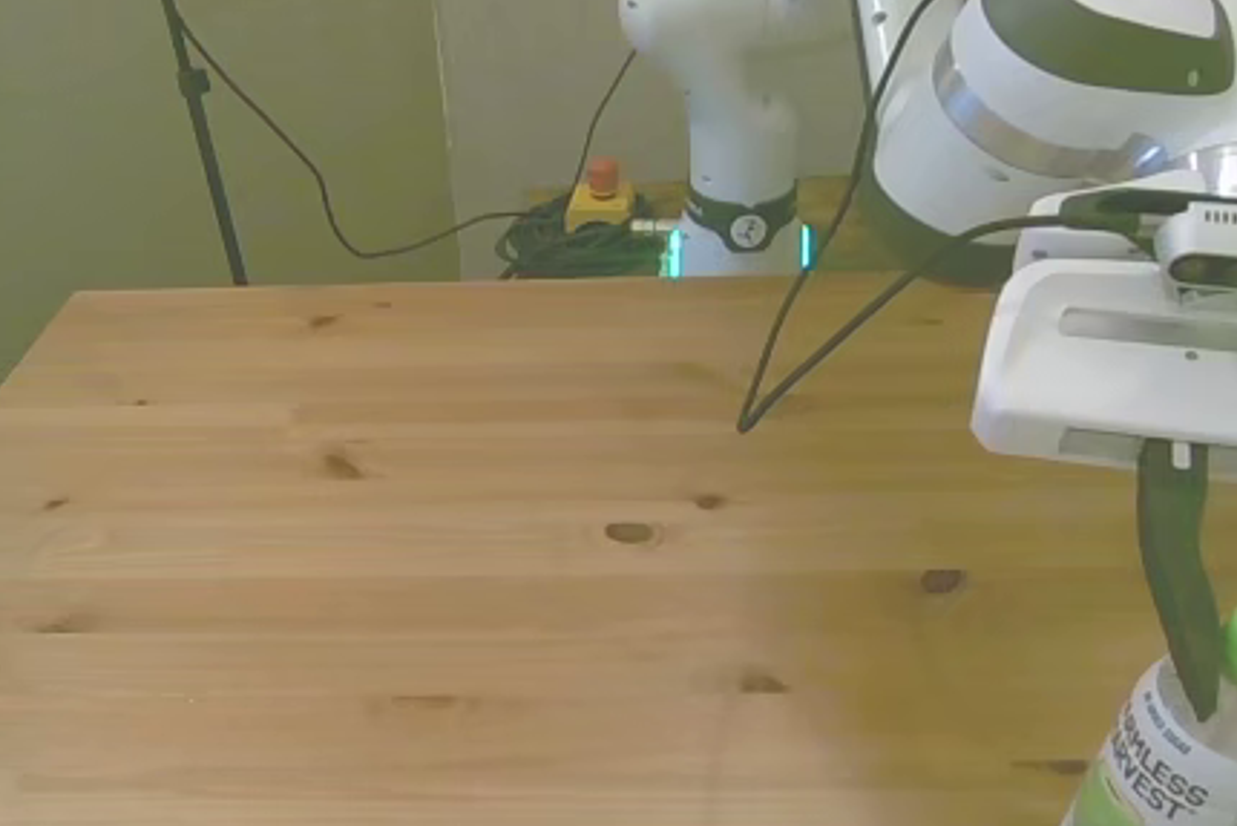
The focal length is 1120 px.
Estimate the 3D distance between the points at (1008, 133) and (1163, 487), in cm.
16.5
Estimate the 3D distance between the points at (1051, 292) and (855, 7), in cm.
25.2
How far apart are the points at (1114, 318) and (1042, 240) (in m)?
0.042
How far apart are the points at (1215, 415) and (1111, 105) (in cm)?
13.4
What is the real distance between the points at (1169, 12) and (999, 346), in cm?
15.6
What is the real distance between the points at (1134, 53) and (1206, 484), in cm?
17.4
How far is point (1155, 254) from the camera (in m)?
0.448
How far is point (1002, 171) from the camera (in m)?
0.497
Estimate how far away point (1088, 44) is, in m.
0.451
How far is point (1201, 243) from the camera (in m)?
0.438
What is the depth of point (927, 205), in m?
0.535
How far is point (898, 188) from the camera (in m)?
0.547
